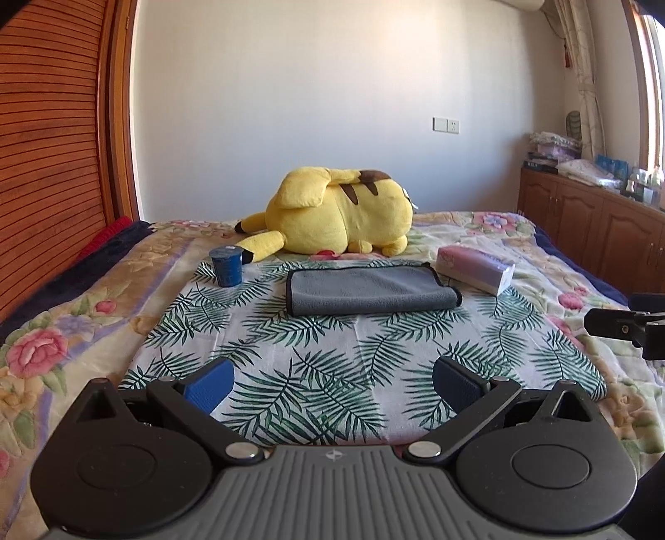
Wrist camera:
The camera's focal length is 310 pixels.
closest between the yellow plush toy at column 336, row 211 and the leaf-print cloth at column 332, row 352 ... leaf-print cloth
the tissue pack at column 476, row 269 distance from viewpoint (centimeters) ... 55.6
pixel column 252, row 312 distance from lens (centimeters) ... 47.8
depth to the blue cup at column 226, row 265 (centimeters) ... 53.8
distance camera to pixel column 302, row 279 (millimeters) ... 570
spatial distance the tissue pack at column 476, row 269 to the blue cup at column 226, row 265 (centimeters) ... 47.1
